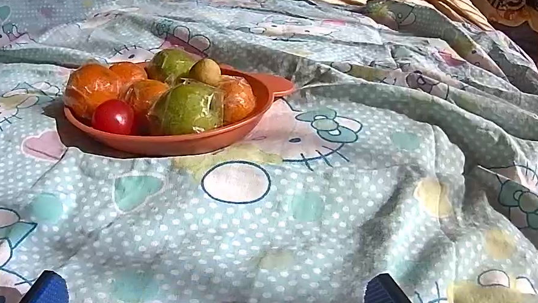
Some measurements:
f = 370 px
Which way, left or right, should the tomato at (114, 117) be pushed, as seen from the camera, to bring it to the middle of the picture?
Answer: Right.
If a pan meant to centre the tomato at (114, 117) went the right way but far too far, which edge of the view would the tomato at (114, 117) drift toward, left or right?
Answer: Right.
